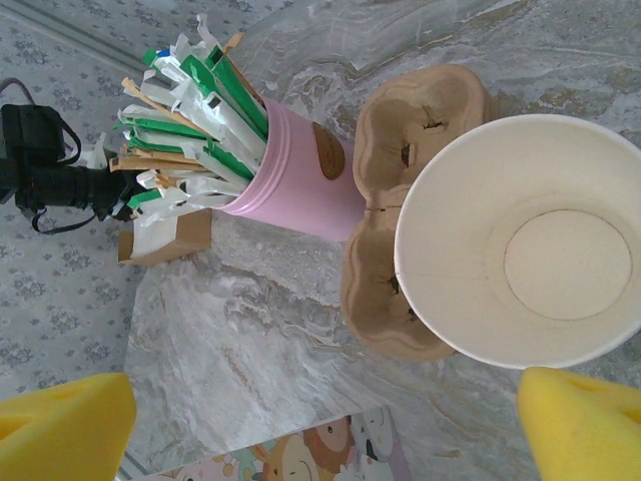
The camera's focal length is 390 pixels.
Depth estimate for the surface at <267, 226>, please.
0.521 metres
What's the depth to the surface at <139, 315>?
0.729 metres
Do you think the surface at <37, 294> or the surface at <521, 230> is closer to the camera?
the surface at <521, 230>
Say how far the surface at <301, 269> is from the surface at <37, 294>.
0.535 metres
